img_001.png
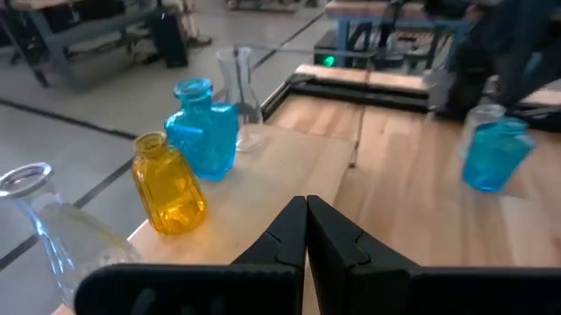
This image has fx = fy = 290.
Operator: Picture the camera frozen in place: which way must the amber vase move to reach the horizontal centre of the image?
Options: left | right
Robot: right
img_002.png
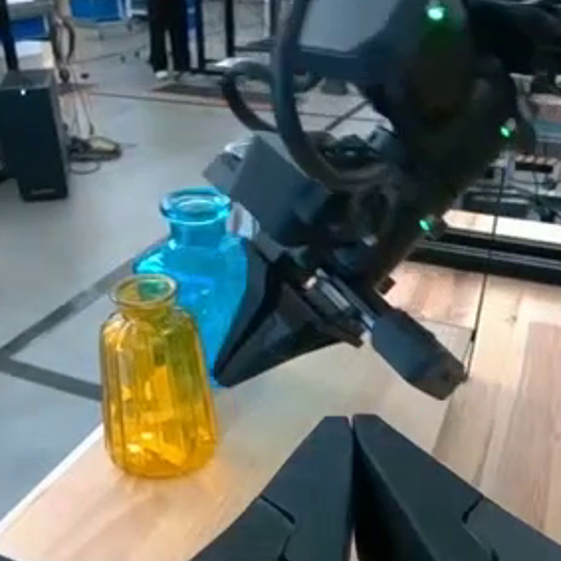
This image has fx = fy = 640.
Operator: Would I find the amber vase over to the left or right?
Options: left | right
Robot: left
